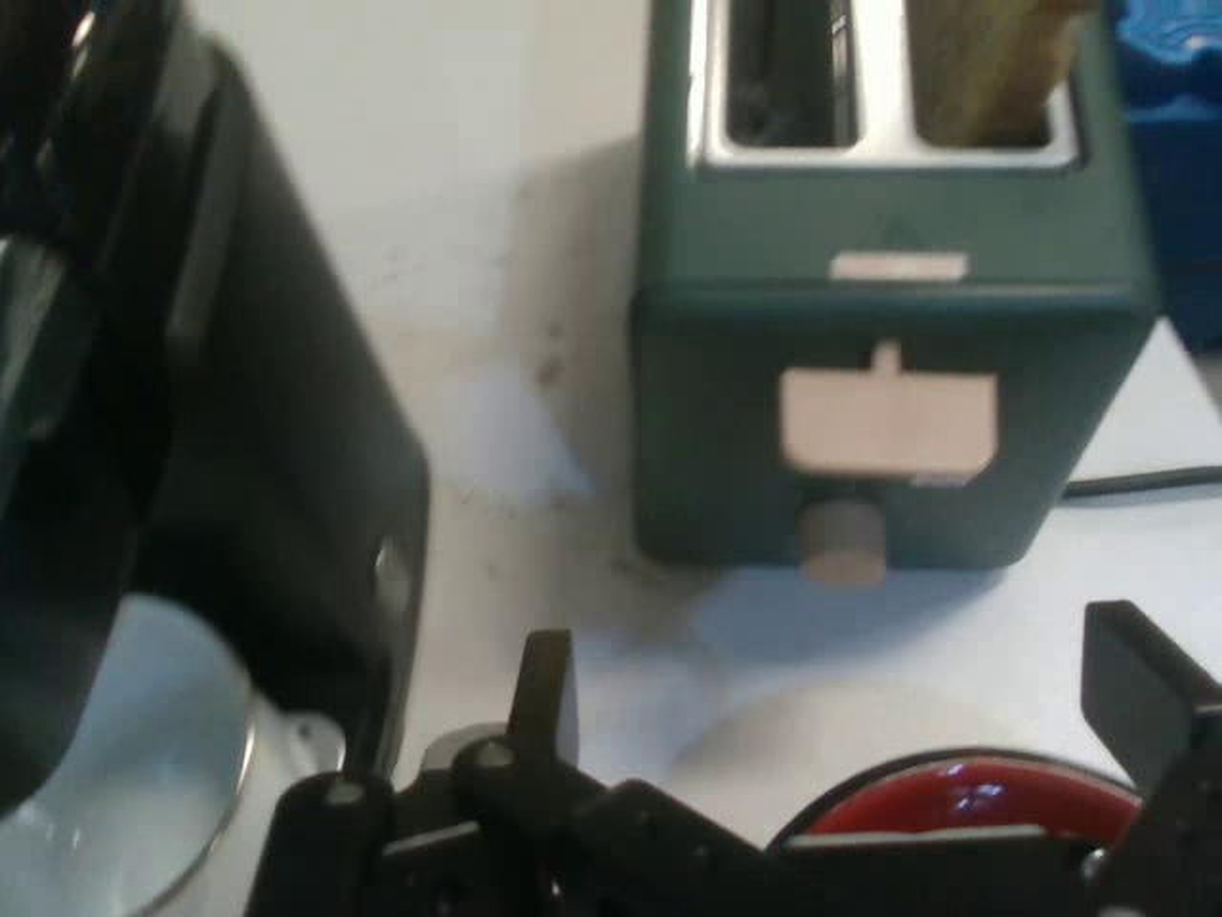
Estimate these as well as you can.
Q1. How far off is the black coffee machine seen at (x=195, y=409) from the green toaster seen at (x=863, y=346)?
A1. 0.157 m

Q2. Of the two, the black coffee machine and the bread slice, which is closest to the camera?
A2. the black coffee machine

